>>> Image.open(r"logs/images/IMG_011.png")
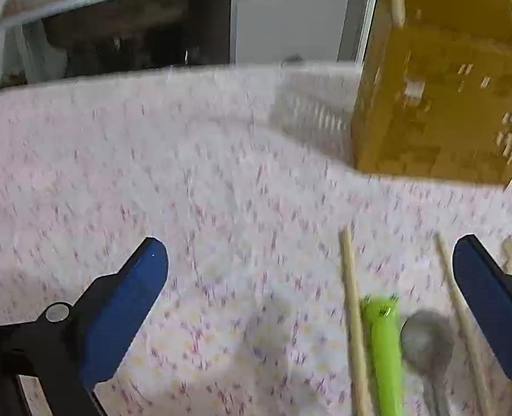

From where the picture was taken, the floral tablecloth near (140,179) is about 26.4cm away.
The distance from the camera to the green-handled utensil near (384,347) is 17.7cm.
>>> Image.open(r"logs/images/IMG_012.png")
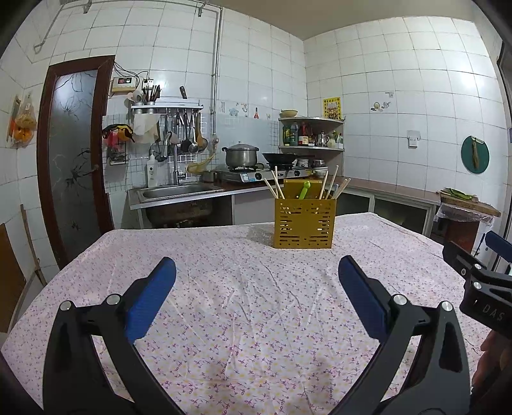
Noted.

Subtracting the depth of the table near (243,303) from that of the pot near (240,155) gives 112.3cm.
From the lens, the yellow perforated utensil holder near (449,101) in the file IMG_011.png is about 21.1cm away.
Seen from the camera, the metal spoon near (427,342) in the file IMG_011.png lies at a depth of 17.9cm.
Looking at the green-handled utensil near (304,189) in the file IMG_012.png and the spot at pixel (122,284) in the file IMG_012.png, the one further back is the green-handled utensil near (304,189) in the file IMG_012.png.
